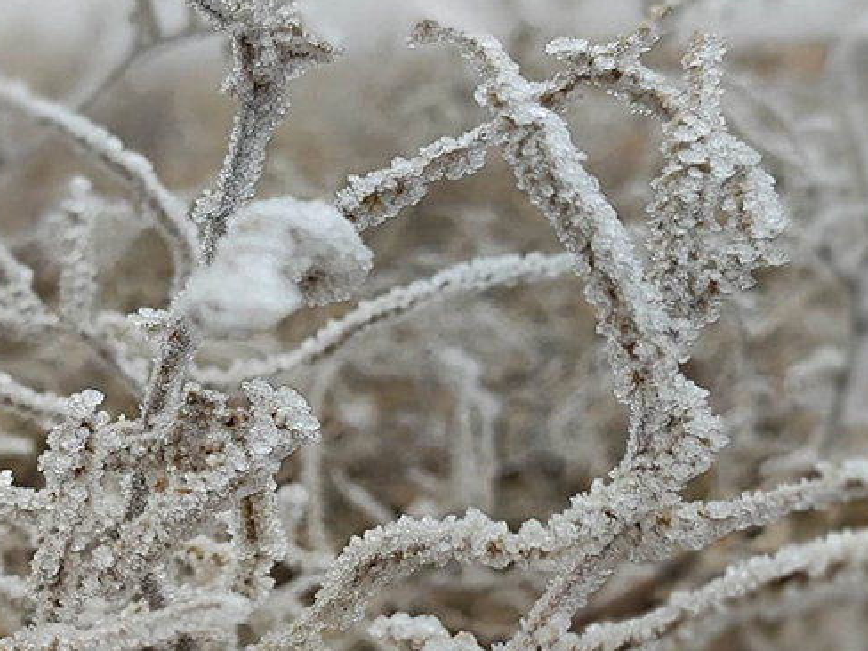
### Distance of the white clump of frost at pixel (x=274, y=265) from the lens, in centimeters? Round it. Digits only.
17

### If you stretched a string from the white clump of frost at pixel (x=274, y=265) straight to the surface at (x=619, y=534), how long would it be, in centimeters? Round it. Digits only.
6

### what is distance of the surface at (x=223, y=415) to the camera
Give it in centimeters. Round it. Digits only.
21

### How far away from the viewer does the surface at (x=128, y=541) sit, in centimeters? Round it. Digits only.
21

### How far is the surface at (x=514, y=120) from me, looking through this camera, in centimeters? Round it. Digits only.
19

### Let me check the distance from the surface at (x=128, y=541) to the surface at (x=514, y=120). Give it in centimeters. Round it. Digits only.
7

